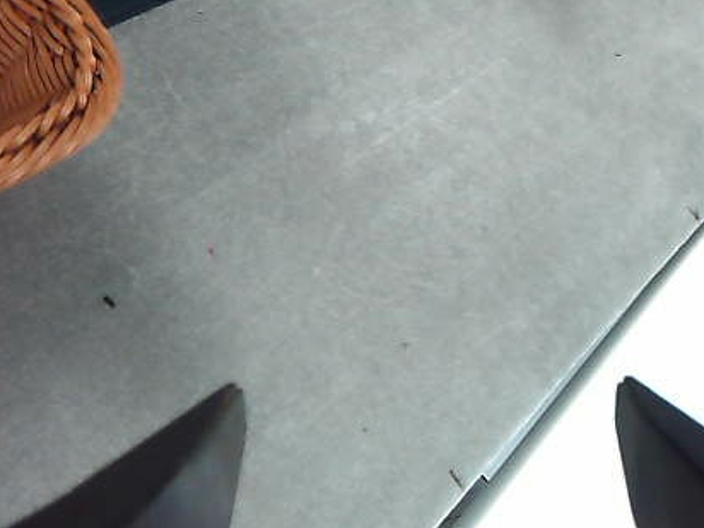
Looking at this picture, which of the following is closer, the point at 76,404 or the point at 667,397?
the point at 76,404

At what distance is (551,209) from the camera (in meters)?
0.396

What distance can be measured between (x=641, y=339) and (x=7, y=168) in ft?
0.978

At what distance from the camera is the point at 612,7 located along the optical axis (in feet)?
1.512

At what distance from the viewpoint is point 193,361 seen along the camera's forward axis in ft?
1.020

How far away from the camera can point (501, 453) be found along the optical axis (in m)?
0.346

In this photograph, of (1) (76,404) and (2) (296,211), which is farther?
(2) (296,211)

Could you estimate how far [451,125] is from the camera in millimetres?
389

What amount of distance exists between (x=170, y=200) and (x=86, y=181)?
0.104ft

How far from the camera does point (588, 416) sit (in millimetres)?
365

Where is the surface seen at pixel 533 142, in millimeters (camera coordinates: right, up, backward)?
(97, 65, -405)

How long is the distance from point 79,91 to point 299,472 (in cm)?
16.2

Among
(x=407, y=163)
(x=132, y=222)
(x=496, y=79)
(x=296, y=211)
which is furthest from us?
(x=496, y=79)

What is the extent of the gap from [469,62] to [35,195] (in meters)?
0.222

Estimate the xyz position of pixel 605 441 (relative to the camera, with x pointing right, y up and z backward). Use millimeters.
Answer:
(120, -84, -364)

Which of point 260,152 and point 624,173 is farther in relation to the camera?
point 624,173

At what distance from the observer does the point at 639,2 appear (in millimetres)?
472

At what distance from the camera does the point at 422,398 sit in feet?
1.114

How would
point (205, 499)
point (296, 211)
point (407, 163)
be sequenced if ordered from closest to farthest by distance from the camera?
point (205, 499), point (296, 211), point (407, 163)

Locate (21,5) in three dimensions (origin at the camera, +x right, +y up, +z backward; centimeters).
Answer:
(-11.1, 8.8, -27.2)

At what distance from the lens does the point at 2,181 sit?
24.4cm

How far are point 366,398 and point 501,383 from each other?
67mm

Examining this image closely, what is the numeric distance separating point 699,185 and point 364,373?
9.65 inches
